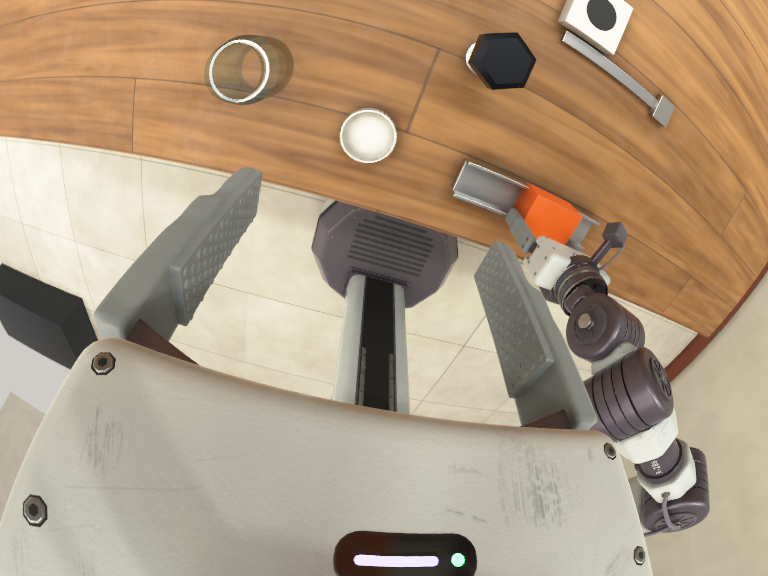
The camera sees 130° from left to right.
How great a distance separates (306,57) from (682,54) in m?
0.602

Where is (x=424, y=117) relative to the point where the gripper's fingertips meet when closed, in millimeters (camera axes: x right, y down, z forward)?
(59, -209, 280)

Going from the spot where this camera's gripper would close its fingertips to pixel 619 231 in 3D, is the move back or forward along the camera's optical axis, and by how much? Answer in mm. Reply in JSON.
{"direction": "forward", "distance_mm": 182}

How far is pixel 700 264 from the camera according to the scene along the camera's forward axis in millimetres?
558

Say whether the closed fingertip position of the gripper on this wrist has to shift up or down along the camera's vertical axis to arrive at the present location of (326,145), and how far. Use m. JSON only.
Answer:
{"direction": "up", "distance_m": 0.178}

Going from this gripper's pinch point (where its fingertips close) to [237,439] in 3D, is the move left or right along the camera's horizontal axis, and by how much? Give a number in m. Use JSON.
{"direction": "left", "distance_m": 0.016}

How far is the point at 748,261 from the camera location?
54.1 centimetres

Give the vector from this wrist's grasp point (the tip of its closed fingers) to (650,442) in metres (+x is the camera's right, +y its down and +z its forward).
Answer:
(0.249, 0.169, 0.076)

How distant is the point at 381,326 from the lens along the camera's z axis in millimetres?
1038

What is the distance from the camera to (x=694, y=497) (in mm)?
217

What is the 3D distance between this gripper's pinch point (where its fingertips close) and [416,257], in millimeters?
1044

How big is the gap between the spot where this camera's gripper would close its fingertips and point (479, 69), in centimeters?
28.1

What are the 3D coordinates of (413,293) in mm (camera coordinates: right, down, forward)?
(112, 21, 1281)

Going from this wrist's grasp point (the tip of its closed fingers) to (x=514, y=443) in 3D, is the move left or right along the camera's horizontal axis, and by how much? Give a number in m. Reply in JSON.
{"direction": "right", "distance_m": 0.026}

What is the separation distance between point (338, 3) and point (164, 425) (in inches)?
18.83

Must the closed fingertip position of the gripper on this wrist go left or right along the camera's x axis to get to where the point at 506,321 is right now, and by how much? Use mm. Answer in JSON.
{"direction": "right", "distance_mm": 49}

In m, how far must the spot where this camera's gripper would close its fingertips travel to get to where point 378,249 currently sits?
1.021

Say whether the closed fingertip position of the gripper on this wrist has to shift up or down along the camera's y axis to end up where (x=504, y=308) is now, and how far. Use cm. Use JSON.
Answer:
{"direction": "down", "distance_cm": 3.5}

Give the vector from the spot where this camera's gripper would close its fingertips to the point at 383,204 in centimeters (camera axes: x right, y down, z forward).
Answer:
(0.2, -10.2, 36.6)

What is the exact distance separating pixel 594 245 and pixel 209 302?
1.754 m
